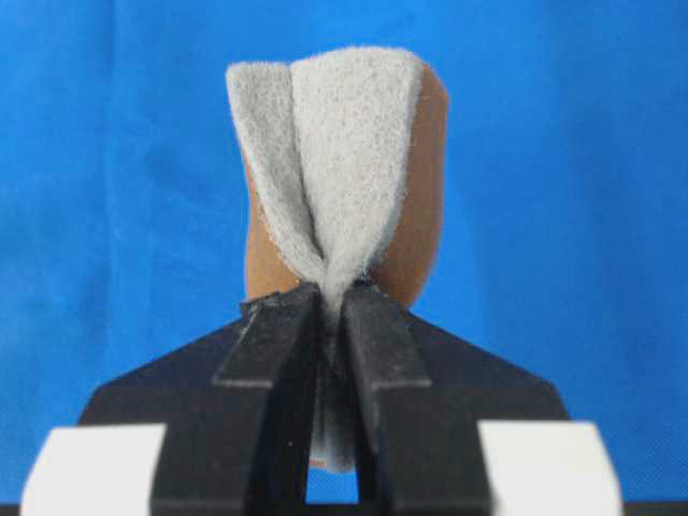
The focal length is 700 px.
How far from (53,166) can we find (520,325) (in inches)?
8.75

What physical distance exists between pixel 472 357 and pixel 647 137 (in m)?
0.271

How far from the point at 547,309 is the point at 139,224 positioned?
0.599 feet

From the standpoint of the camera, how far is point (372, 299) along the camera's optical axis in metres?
0.125

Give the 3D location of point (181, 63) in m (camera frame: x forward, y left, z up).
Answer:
(0.340, 0.077, 0.100)

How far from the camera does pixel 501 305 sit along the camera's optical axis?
29.7cm

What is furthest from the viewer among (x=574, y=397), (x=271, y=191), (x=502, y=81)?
(x=502, y=81)

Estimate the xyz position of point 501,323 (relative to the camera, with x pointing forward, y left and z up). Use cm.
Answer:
(29.5, -6.8, -2.3)

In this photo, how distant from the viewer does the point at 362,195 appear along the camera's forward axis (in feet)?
0.511

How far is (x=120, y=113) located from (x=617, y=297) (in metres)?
0.241

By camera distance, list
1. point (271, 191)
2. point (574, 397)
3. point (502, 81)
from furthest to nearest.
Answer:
point (502, 81) → point (574, 397) → point (271, 191)

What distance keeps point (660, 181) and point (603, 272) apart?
0.053m

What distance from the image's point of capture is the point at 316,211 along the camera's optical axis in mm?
160

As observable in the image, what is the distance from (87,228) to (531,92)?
21.5 centimetres

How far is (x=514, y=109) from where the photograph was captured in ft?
1.080

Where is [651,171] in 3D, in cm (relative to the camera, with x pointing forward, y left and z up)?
(31.7, -14.2, 4.4)

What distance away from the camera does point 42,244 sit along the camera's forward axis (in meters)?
0.310

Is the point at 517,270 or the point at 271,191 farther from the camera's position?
the point at 517,270

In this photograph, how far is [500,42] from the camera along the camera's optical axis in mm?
342

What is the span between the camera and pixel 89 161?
12.72 inches

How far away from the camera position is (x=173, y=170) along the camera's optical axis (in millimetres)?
321

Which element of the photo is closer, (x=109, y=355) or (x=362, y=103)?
(x=362, y=103)

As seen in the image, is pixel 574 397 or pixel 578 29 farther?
pixel 578 29
